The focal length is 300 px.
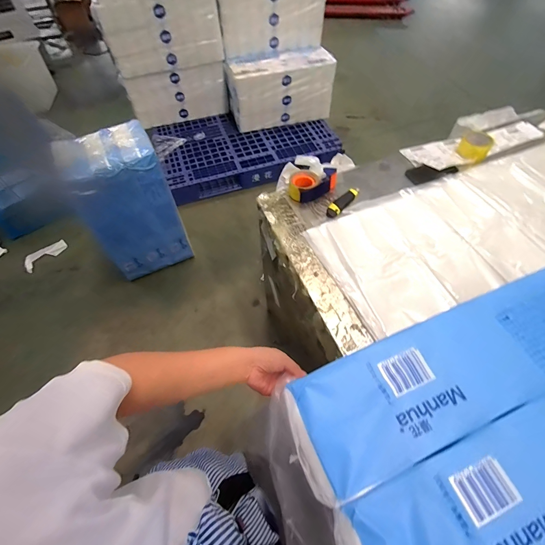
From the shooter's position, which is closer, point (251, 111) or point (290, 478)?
point (290, 478)

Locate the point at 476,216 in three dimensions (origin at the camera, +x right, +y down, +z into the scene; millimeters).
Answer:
(612, -168, 906)

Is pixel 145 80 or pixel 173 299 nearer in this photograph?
pixel 173 299

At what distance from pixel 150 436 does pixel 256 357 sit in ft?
3.702

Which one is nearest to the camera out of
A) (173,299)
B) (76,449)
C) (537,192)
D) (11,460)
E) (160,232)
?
(11,460)

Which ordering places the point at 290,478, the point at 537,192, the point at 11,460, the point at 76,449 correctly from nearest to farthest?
1. the point at 11,460
2. the point at 76,449
3. the point at 290,478
4. the point at 537,192

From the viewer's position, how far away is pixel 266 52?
7.362 ft

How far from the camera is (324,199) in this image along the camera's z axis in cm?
97.9

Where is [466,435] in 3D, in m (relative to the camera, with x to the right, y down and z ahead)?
(0.212, 0.179, 0.331)

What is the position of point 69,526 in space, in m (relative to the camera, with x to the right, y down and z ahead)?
(-0.116, 0.146, 0.173)

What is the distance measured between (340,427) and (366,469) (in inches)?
1.82

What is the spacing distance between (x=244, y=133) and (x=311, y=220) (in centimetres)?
176.4

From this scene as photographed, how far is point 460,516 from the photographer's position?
294 mm

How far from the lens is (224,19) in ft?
6.824

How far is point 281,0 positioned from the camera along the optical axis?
2069 mm

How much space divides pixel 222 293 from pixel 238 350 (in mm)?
1225

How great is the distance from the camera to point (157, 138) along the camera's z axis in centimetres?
235.7

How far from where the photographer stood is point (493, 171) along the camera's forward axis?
1.010 meters

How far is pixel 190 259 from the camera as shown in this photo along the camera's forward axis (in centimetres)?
187.7

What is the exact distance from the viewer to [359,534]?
29.6cm

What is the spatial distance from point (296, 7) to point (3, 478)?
2800mm

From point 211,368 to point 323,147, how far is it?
7.109 feet

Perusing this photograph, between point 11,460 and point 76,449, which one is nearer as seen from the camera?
point 11,460
